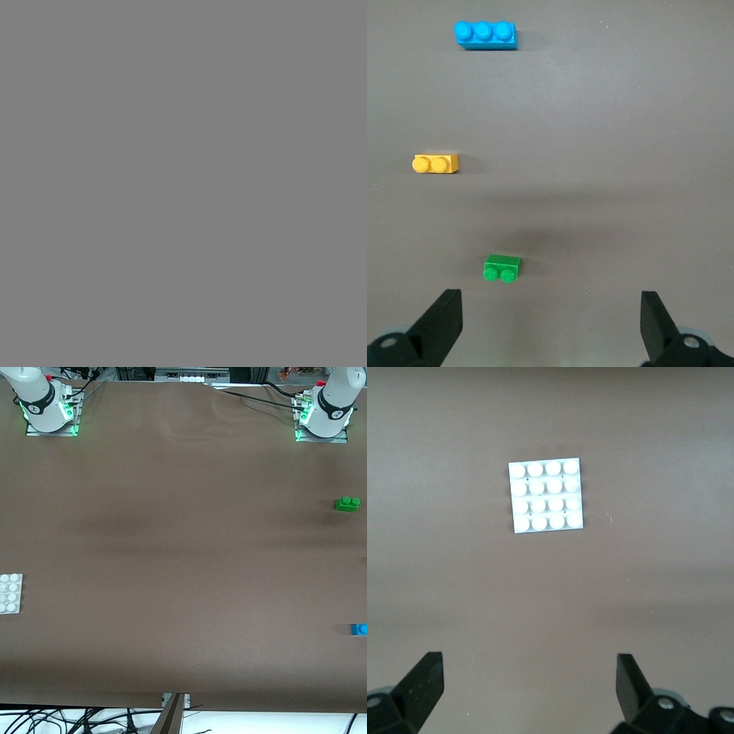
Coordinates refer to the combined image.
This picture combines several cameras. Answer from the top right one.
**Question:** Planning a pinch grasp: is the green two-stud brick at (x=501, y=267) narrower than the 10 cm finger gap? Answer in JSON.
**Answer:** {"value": true}

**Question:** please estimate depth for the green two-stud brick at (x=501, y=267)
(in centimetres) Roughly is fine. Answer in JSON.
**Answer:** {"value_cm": 56}

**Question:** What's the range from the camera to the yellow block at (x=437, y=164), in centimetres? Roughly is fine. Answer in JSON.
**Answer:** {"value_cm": 52}

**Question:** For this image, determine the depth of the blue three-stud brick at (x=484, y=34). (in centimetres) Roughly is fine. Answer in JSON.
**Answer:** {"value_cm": 48}

